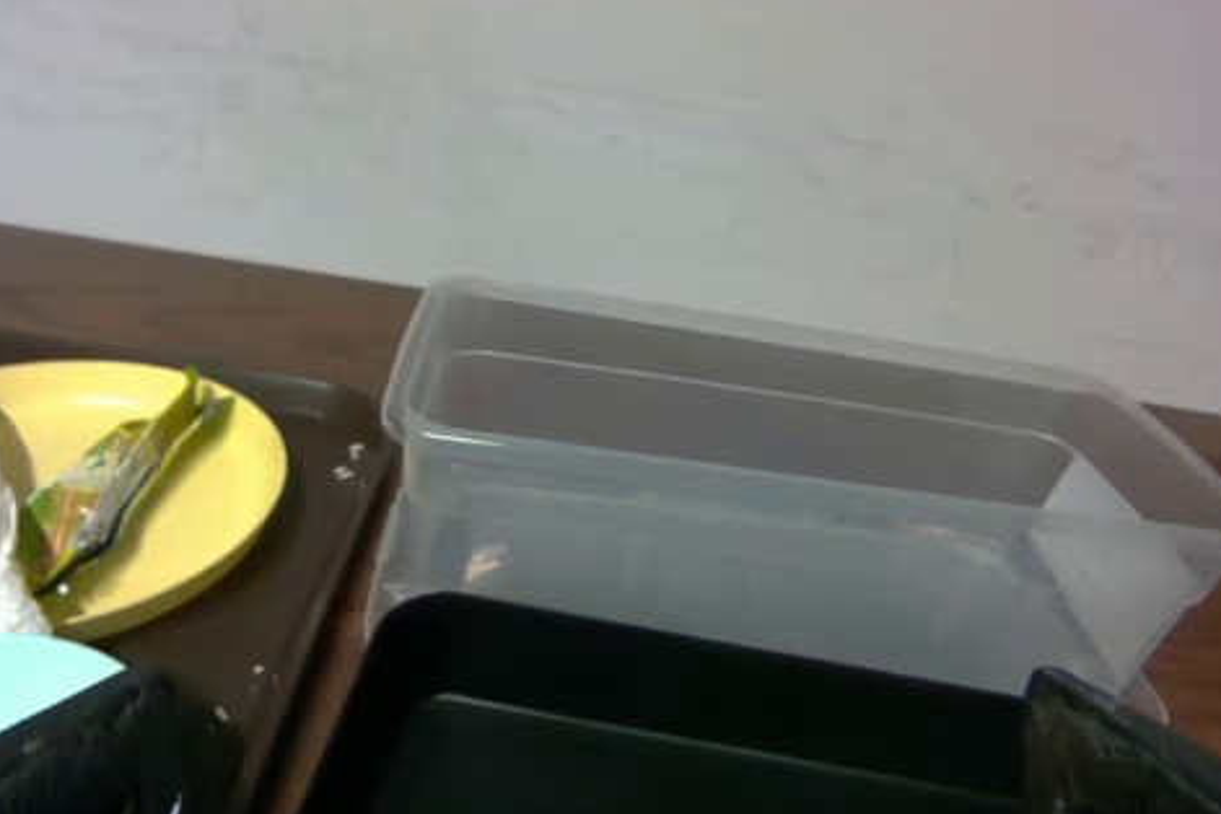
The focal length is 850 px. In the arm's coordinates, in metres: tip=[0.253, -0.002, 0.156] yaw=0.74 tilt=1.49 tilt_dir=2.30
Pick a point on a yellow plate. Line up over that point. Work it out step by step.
Yellow plate: at (63, 400)
Spot straight below the gripper: below the picture
Error right in the picture: about -0.238 m
Error up in the picture: about 0.286 m
Picture right, in the arm's axes = (cos(yaw), sin(yaw)) = (cos(0.74), sin(0.74)) = (0.738, 0.674)
Picture up, in the arm's axes = (-sin(yaw), cos(yaw)) = (-0.674, 0.738)
Move = error right * picture right + error up * picture up = -0.238 * (0.738, 0.674) + 0.286 * (-0.674, 0.738) = (-0.368, 0.051) m
Target = tip + move = (0.253, -0.002) + (-0.368, 0.051) = (-0.115, 0.049) m
Distance to move = sqrt((-0.368)^2 + 0.051^2) = 0.372 m
Lined up already (within 0.02 m)? 0.372 >= 0.02, so no
